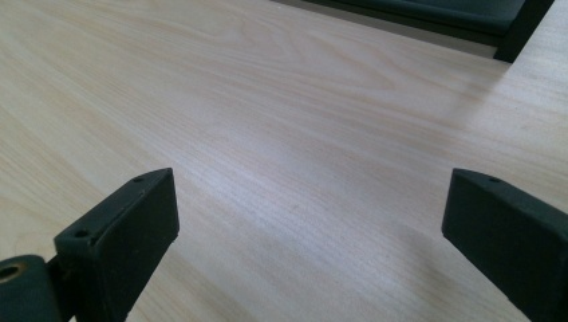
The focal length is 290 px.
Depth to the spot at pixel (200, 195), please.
0.136 meters.
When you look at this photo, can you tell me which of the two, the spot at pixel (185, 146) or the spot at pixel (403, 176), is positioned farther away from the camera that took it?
It's the spot at pixel (185, 146).
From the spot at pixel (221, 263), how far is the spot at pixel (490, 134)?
I get 0.134 meters.
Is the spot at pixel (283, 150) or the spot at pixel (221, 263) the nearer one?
Closer: the spot at pixel (221, 263)
